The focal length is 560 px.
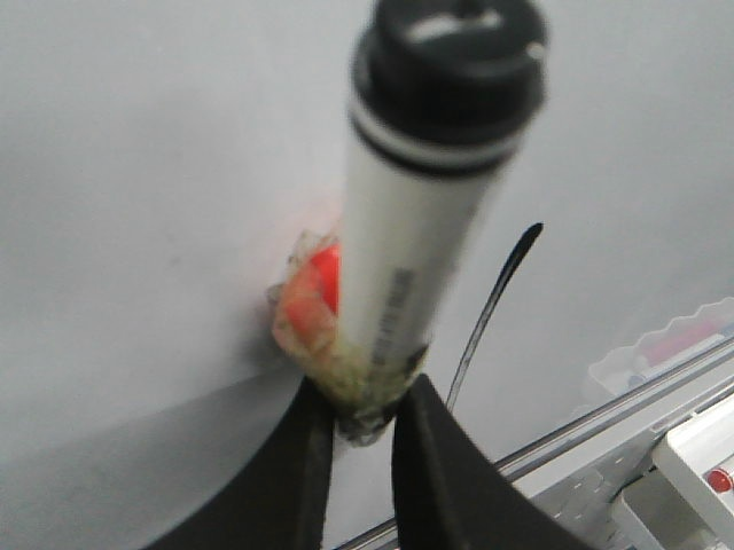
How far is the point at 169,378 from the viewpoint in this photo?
4.22 inches

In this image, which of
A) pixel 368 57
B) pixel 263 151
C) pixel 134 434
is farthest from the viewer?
pixel 134 434

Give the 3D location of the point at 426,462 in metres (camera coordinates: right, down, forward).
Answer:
(0.008, 0.030, 0.081)

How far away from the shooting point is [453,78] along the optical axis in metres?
0.063

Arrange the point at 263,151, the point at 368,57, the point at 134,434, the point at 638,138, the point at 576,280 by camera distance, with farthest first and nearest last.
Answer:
1. the point at 576,280
2. the point at 638,138
3. the point at 134,434
4. the point at 263,151
5. the point at 368,57

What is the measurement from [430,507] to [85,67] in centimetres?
6.9

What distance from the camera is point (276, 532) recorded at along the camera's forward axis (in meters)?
0.063

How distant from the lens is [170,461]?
0.123 meters

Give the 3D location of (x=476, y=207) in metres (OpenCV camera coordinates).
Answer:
(0.014, -0.006, 0.073)

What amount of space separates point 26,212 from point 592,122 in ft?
0.363

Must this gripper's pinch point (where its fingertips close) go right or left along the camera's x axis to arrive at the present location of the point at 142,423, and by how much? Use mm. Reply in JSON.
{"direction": "left", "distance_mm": 43}

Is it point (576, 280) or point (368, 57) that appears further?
point (576, 280)

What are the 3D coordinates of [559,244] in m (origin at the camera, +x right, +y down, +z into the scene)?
(0.052, -0.002, 0.155)

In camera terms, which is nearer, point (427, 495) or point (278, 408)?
point (427, 495)

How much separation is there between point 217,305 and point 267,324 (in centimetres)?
1.4

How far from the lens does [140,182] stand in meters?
0.079

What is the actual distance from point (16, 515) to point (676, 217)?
19.5 cm

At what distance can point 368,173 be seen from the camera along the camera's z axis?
65 millimetres

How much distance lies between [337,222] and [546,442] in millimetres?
202

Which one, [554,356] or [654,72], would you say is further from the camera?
[554,356]

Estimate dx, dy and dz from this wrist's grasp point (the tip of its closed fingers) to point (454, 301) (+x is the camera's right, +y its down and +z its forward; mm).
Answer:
(23, -20, 28)

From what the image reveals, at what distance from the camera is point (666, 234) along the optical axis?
19.1 cm

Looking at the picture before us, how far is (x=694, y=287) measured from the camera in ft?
0.784

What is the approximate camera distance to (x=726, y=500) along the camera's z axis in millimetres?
404

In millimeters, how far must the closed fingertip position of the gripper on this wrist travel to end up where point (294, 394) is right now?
24

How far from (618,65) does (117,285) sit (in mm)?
105

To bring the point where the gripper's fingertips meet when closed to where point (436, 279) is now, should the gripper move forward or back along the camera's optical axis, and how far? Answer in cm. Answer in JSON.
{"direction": "back", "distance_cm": 3.9}
